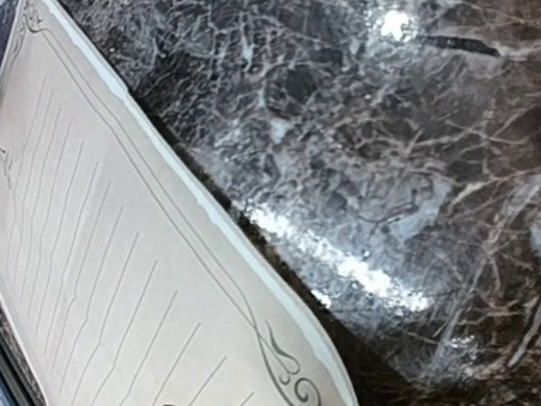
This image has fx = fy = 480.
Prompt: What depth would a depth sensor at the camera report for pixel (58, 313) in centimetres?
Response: 20.1 cm.

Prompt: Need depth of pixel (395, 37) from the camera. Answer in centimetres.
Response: 8.5 cm.

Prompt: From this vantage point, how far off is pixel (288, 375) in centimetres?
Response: 11.2 cm.

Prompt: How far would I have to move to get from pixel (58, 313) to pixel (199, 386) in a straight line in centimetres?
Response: 10.0 cm.

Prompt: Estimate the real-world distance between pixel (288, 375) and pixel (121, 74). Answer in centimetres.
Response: 10.5 cm.

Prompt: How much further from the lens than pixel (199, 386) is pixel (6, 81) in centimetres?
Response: 9.4 cm.

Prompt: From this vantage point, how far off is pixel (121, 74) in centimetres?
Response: 14.8 cm.

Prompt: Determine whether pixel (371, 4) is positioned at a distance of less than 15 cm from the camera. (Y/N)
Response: Y.

